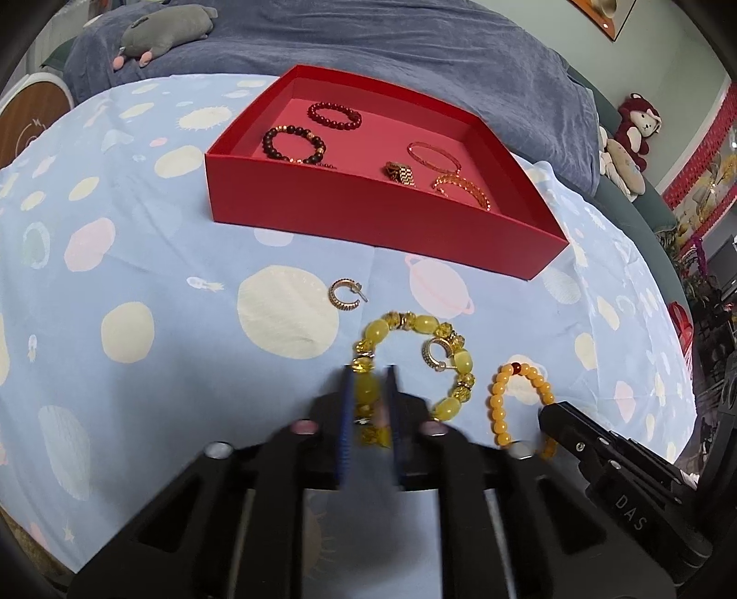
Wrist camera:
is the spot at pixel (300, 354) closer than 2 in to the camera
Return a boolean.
False

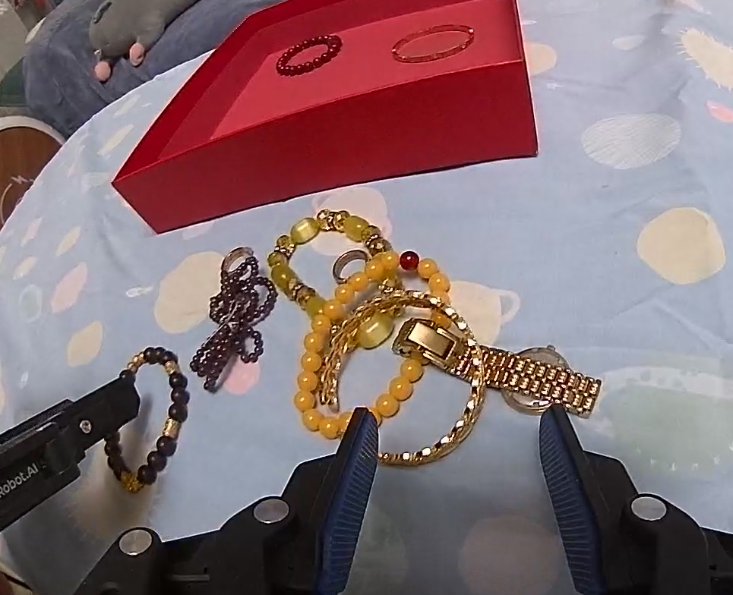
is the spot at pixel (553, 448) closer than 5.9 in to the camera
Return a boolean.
True

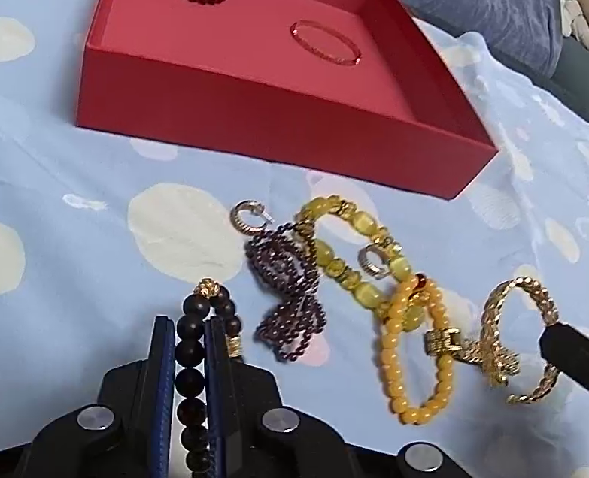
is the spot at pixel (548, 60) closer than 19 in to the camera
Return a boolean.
False

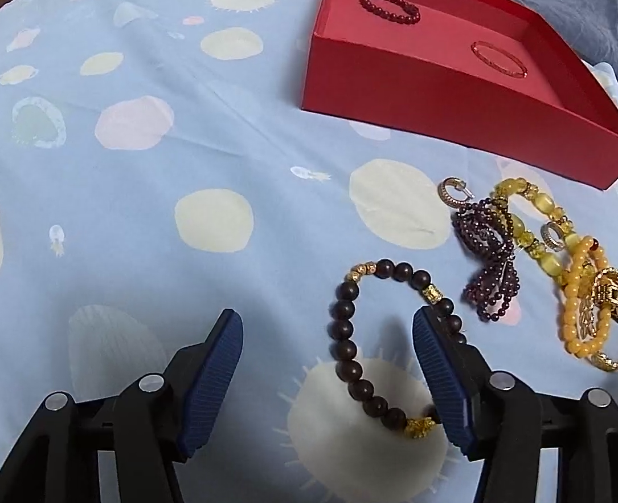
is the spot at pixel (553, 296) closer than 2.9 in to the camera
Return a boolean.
False

